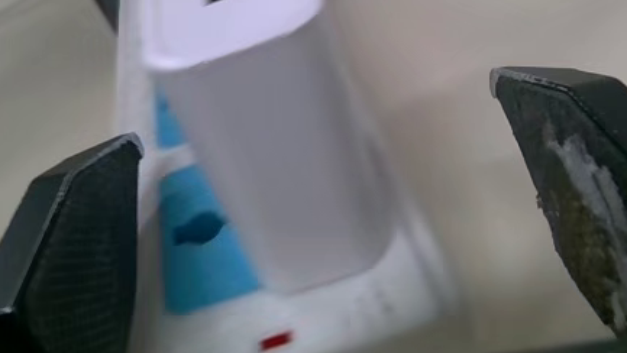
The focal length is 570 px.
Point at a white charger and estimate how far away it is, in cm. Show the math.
Position in the image: (265, 109)
Endpoints: (184, 134), (344, 79)
Size in the image = √((344 − 184)² + (134 − 79)²) = 169 px
Real size ≈ 2.3 cm
Depth = focal length × real size ÷ size in the image = 570 × 2.3 ÷ 169 = 7.8 cm
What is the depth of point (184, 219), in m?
0.10
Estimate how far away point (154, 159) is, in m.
0.12
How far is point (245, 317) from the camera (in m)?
0.09
